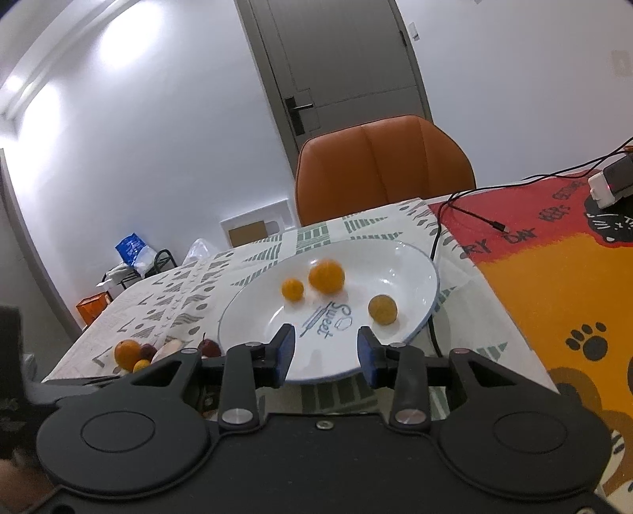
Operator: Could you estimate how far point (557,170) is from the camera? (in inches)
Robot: ~25.4 inches.
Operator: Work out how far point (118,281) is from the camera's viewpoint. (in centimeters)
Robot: ~176.0 centimeters.
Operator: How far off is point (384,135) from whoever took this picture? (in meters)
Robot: ~0.748 meters.
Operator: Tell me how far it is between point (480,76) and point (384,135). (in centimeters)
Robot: ~56.9 centimeters.
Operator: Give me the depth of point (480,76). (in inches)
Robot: ~33.4 inches.
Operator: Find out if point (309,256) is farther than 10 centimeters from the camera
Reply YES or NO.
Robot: YES.
